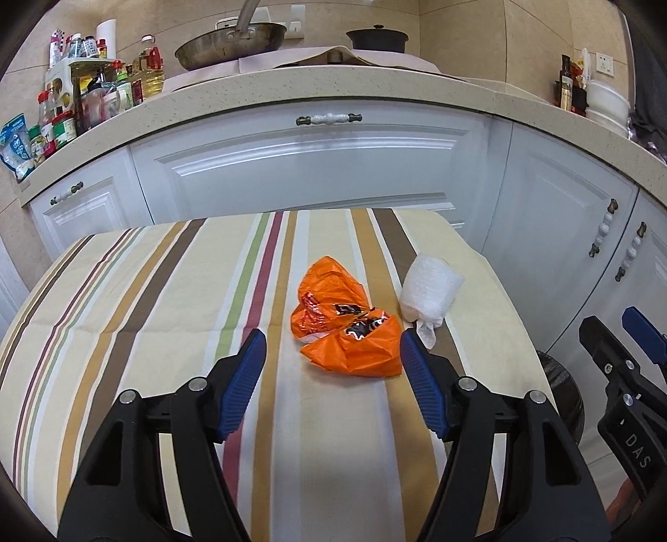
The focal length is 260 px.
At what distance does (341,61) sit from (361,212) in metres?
0.34

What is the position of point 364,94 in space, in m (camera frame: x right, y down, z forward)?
(0.054, -0.314, 0.382)

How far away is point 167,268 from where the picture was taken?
0.900ft

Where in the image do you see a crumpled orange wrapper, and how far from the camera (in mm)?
[347, 323], 164 mm

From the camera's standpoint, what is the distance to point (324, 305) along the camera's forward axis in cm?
16.8

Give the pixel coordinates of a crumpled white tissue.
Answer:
(429, 294)

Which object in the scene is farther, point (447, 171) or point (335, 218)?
point (447, 171)

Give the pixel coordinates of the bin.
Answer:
(562,388)

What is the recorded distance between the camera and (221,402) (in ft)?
0.23

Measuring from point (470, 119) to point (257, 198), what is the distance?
51.1cm

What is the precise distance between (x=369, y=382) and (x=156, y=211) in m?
0.53

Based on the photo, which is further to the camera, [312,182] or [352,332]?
[312,182]

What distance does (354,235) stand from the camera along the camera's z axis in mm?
312

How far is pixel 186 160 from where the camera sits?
1.300 feet

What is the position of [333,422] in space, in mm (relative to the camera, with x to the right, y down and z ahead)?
(-1, 98, 144)

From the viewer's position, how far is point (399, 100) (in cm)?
41.1

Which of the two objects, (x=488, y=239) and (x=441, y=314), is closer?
(x=441, y=314)

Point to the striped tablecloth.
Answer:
[146,300]

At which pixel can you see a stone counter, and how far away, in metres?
(334,90), 0.367 metres

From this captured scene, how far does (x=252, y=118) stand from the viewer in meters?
0.38

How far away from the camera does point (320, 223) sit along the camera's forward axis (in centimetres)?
33.7

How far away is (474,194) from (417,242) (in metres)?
0.45
